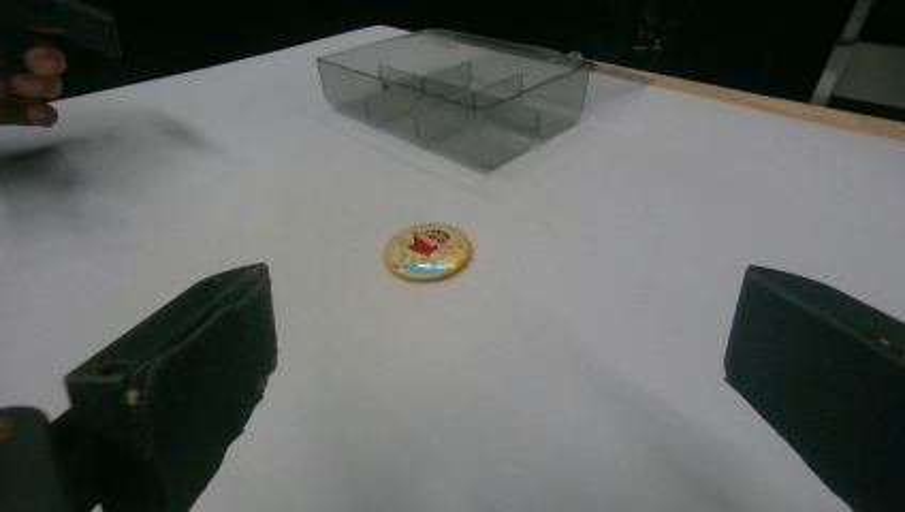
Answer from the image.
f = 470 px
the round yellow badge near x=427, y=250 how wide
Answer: Roughly 4.4 cm
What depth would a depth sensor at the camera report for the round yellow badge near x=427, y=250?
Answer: Roughly 23.4 cm
